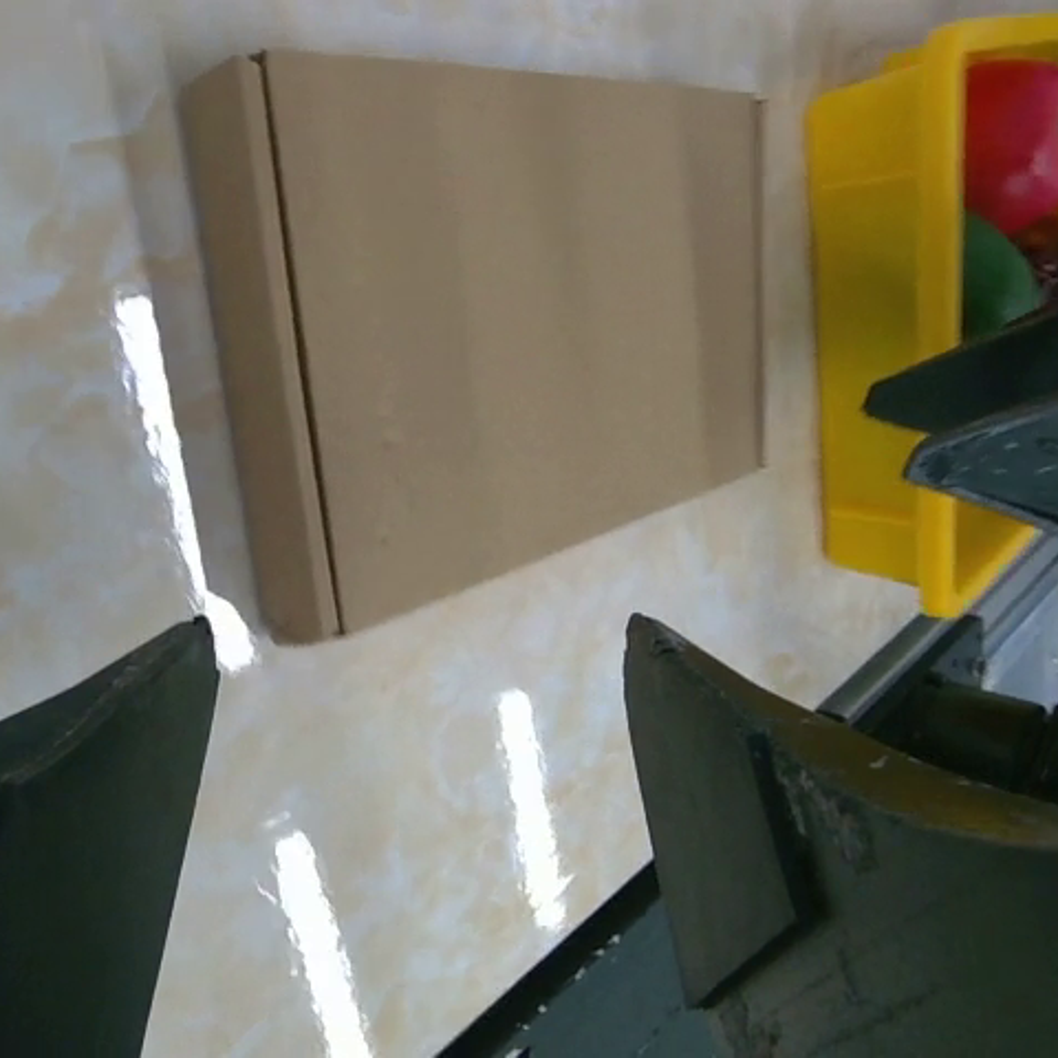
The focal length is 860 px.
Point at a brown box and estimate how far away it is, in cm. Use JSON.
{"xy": [483, 274], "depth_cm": 22.1}
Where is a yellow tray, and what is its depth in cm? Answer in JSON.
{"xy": [880, 133], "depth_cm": 34.0}
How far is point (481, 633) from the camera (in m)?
0.287
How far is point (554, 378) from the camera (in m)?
0.243
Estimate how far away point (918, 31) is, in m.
0.419
